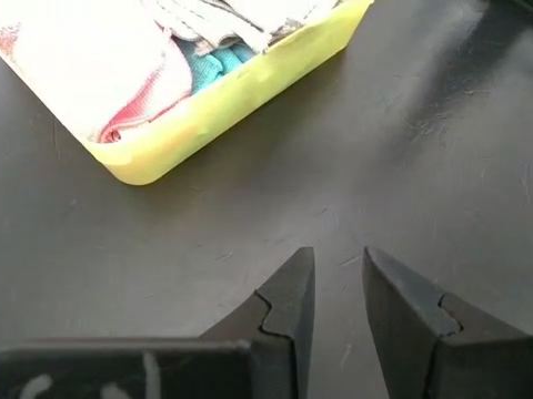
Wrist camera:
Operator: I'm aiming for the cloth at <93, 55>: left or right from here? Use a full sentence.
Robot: Aligning the TCP with the cloth at <93, 55> requires a shift to the left.
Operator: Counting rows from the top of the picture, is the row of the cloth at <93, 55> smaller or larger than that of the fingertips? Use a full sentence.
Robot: The row number is smaller for the cloth at <93, 55>.
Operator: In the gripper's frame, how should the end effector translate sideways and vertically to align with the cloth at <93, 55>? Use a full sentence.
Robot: The alignment correction needed for the cloth at <93, 55> in the tool frame is 131 millimetres to the left and 65 millimetres up.
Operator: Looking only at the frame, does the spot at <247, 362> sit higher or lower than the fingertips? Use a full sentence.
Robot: In the frame, the spot at <247, 362> appears lower than the fingertips.
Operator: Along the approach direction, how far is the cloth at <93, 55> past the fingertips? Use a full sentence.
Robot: Measured along the approach axis, the fingertips are short of the cloth at <93, 55> by 121 millimetres.
